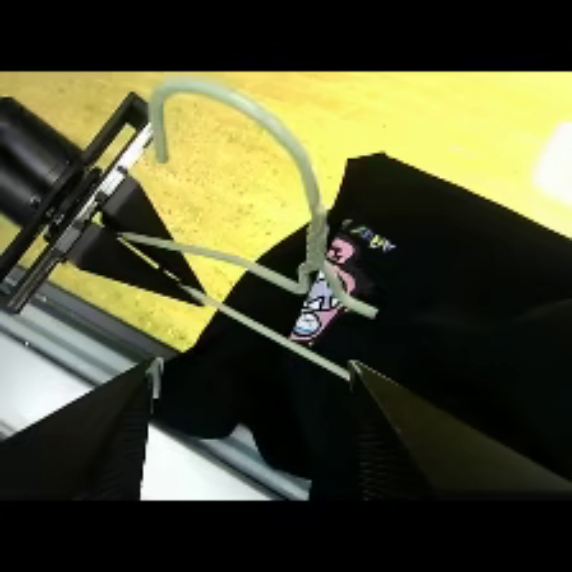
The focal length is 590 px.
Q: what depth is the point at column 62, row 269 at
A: ~24.5 inches
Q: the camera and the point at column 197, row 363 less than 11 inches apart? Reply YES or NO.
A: NO
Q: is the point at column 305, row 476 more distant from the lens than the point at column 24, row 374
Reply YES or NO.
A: NO
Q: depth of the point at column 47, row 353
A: ~24.2 inches
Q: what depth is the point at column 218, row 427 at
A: ~20.4 inches
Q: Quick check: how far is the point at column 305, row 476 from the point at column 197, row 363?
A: ~5.3 inches
